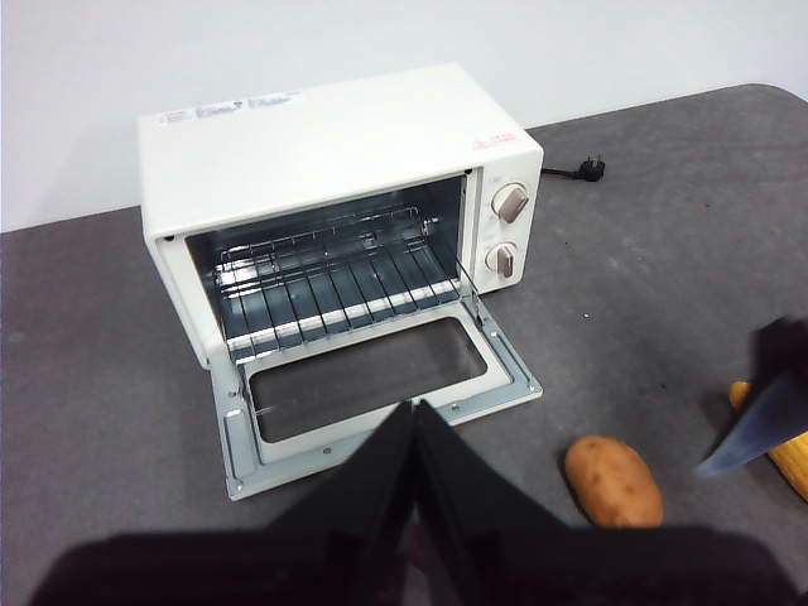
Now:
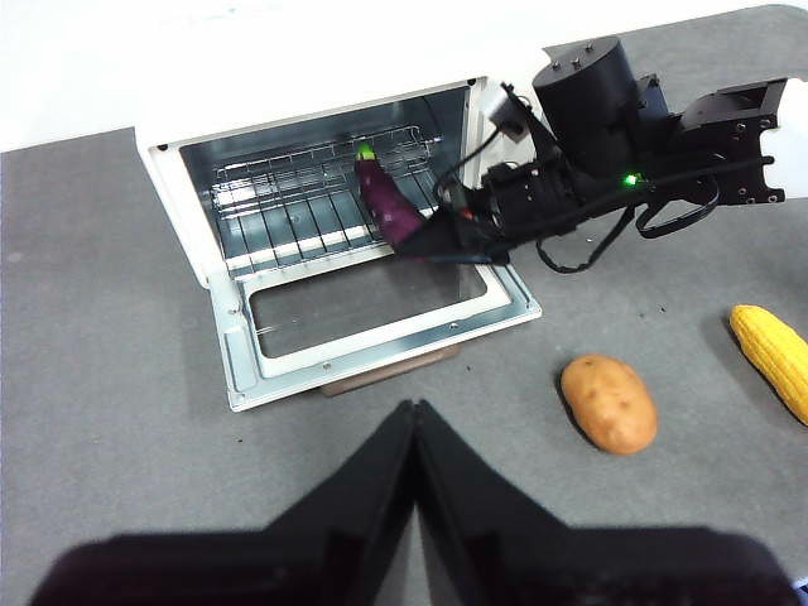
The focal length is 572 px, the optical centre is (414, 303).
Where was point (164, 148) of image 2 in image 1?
[171, 238]
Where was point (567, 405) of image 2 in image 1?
[571, 489]
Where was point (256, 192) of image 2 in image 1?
[258, 272]
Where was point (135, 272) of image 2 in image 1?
[136, 352]
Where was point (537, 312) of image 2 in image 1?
[537, 391]
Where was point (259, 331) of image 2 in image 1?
[259, 414]
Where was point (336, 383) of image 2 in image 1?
[336, 467]
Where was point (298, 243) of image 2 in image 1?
[299, 322]
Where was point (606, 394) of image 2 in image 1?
[611, 478]
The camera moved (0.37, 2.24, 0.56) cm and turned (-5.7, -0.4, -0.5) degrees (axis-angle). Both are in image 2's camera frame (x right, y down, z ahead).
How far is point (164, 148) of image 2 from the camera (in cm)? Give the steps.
Match in image 1: (171, 238)
Lens distortion: small
Corrected for the turn = (171, 238) rotated by (5.7, 0.4, 0.5) degrees = (173, 178)
Shift in y = 178 - 148 = 30 px
Pixels from centre = 178 - 303 = -125 px
Depth = (focal length * move down - pixels from centre * move ahead) / shift = (572 * 2.24 - (-125) * 0.56) / 30 = (1281.28 - (-70)) / 30 = 1351.28 / 30 = 45.0 cm
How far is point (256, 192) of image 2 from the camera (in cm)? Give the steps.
Match in image 1: (258, 272)
Lens distortion: small
Corrected for the turn = (258, 272) rotated by (5.7, 0.4, 0.5) degrees = (261, 213)
Shift in y = 213 - 192 = 21 px
Pixels from centre = 213 - 303 = -90 px
Depth = (focal length * move down - pixels from centre * move ahead) / shift = (572 * 2.24 - (-90) * 0.56) / 21 = (1281.28 - (-50.4)) / 21 = 1331.68 / 21 = 63.4 cm
